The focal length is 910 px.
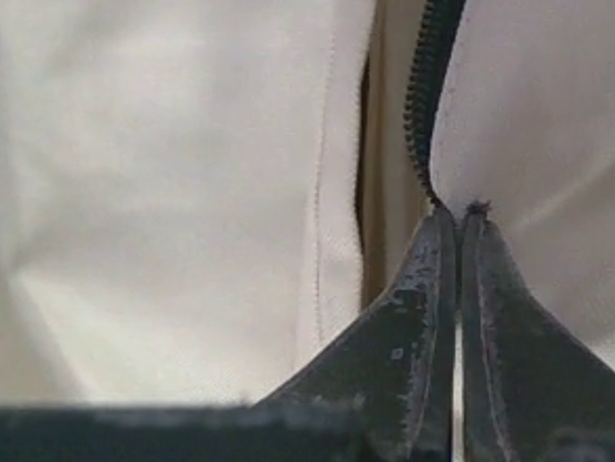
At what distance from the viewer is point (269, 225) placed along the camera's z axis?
0.891 feet

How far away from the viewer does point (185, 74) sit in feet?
0.908

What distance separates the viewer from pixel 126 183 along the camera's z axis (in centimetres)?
29.1

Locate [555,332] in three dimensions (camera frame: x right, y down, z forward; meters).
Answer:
(0.026, 0.011, 0.094)

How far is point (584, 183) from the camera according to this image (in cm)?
19.9

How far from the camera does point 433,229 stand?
5.29 inches

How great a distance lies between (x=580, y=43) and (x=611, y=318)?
6.3cm

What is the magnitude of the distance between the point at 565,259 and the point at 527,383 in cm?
12.8

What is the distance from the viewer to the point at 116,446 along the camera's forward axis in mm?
36

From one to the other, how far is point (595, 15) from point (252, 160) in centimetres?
11.5

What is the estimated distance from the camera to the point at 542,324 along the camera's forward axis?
96 millimetres

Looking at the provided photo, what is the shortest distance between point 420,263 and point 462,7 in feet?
0.326

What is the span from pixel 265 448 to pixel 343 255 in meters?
0.218

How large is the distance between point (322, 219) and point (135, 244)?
67 mm

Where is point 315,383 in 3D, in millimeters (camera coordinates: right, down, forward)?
(1, 14, 86)

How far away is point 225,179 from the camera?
0.909 feet

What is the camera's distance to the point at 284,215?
0.269 m

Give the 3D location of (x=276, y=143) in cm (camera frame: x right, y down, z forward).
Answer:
(-0.8, -2.6, 26.6)

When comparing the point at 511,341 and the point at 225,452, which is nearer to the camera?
the point at 225,452
